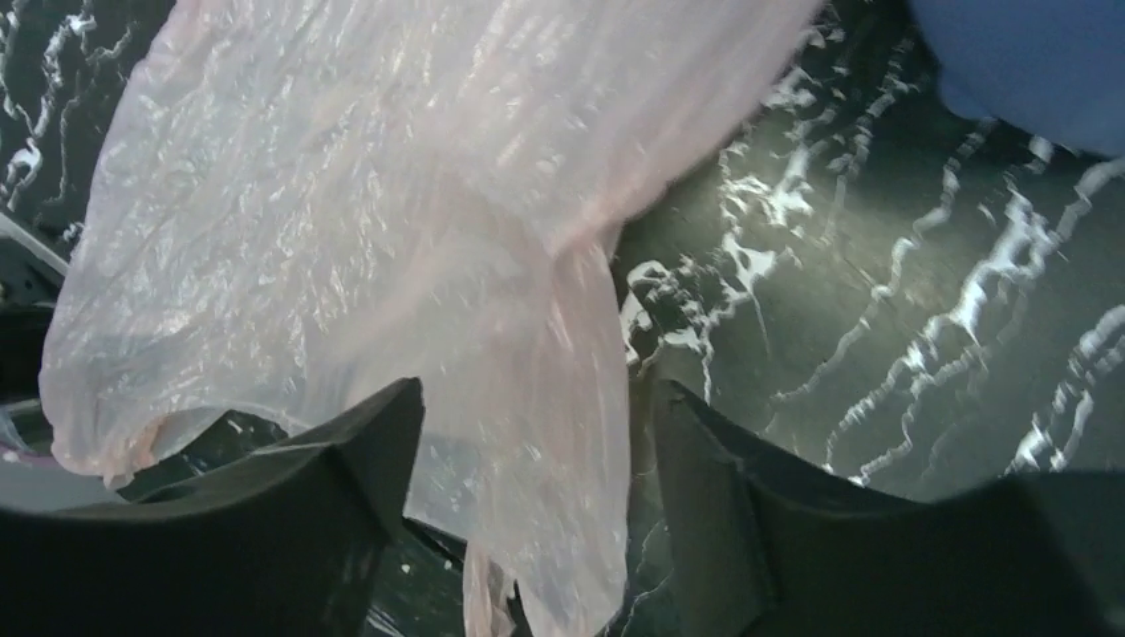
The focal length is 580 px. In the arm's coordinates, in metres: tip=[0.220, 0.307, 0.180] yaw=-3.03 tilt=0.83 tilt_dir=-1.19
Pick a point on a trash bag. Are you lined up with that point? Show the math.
Trash bag: at (372, 199)
Going straight down, the gripper lands at: (631, 331)
Error right in the picture ≈ -0.131 m
Error up in the picture ≈ 0.071 m
Picture right, in the arm's axes = (cos(yaw), sin(yaw)) = (cos(-3.03), sin(-3.03)) = (-0.994, -0.111)
Picture up, in the arm's axes = (-sin(yaw), cos(yaw)) = (0.111, -0.994)
Move = error right × picture right + error up × picture up = -0.131 × (-0.994, -0.111) + 0.071 × (0.111, -0.994) = (0.138, -0.056) m
Target = tip + move = (0.220, 0.307) + (0.138, -0.056) = (0.358, 0.251) m
Distance to move = √(0.138² + (-0.056)²) = 0.149 m
Lined up (within 0.02 m)? 0.149 ≥ 0.02, so no
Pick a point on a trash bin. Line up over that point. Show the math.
Trash bin: at (1036, 68)
Going straight down, the gripper lands at: (631, 331)
Error right in the picture ≈ 0.152 m
Error up in the picture ≈ 0.101 m
Picture right, in the arm's axes = (cos(yaw), sin(yaw)) = (cos(-3.03), sin(-3.03)) = (-0.994, -0.111)
Picture up, in the arm's axes = (-sin(yaw), cos(yaw)) = (0.111, -0.994)
Move = error right × picture right + error up × picture up = 0.152 × (-0.994, -0.111) + 0.101 × (0.111, -0.994) = (-0.140, -0.117) m
Target = tip + move = (0.220, 0.307) + (-0.140, -0.117) = (0.080, 0.190) m
Distance to move = √((-0.140)² + (-0.117)²) = 0.182 m
Lined up to begin with (within 0.02 m)? 0.182 ≥ 0.02, so no
